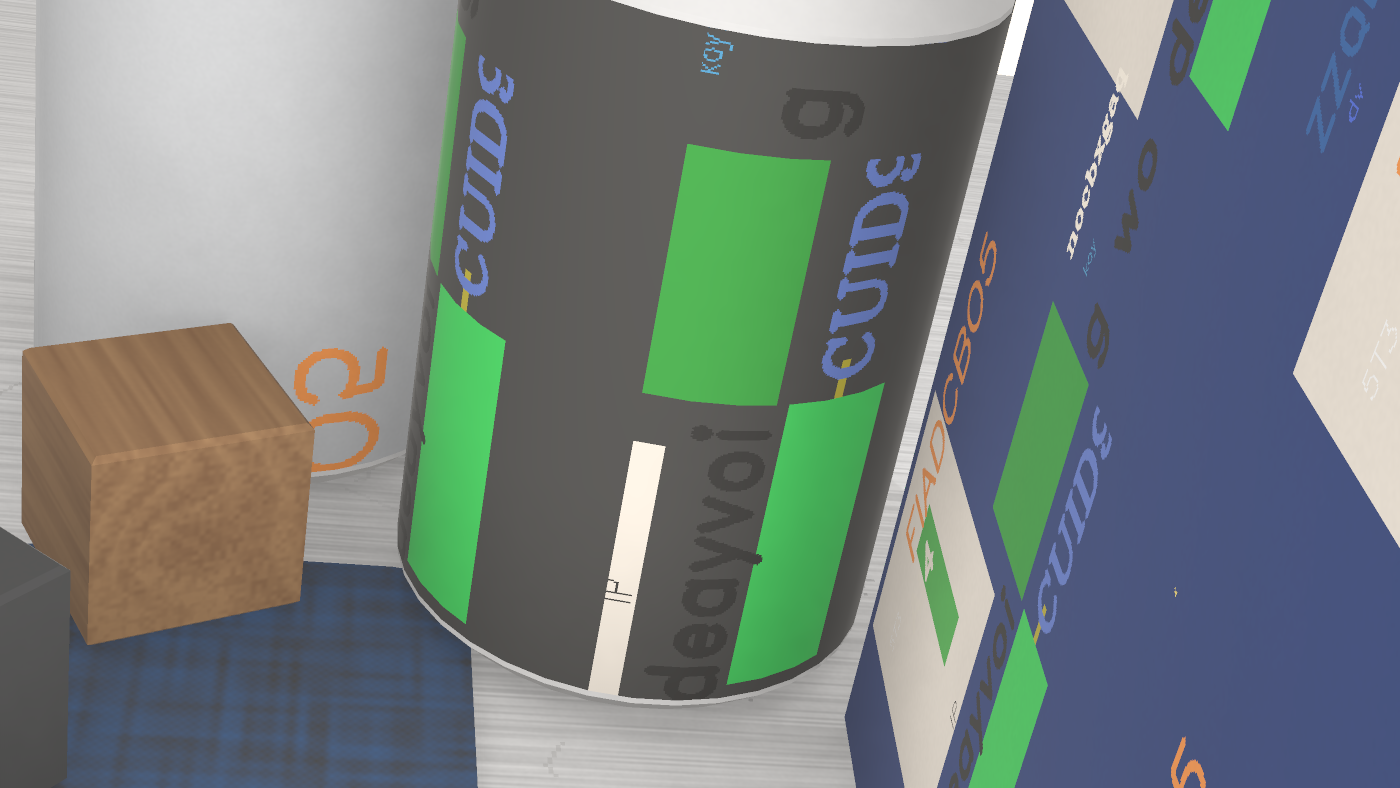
Question: Along the viewing direction, how far away is the point at <854, 111>, in metres? Format: JSON
Answer: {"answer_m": 0.242}

Question: how far away is the cube at <164, 478> from the camera in this shot
Answer in metres. Format: JSON
Answer: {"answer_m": 0.272}

Question: depth of the point at <87, 332>
Answer in metres. Format: JSON
Answer: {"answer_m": 0.313}

Question: What distance is the point at <18, 294> from the camera at, in metres? Format: JSON
Answer: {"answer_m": 0.365}

Question: Compute the depth of the point at <58, 290> in camera coordinates. Answer in metres. Format: JSON
Answer: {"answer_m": 0.315}

